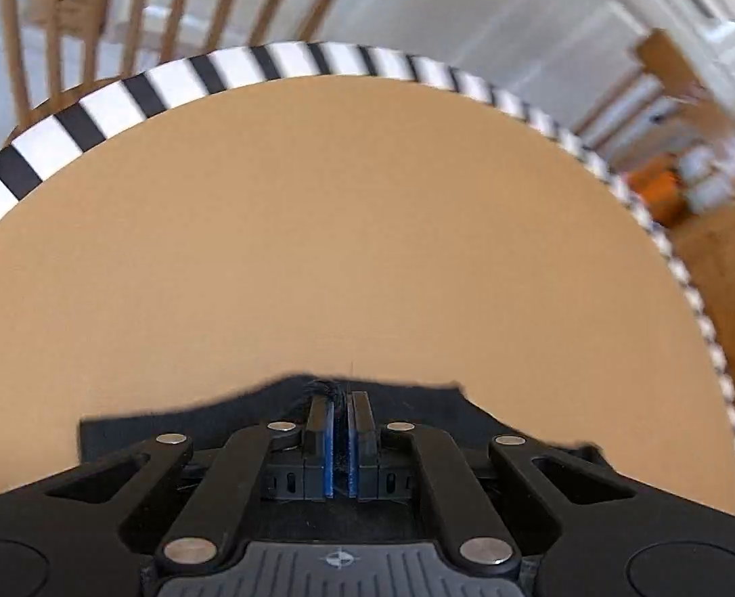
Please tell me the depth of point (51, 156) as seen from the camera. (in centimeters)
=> 22.0 centimeters
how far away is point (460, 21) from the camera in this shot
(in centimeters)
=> 97.9 centimeters
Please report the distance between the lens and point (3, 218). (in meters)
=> 0.198 meters
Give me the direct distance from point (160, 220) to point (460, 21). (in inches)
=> 38.5 inches
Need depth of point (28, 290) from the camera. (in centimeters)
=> 19.7 centimeters
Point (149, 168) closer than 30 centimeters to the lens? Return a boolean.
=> true
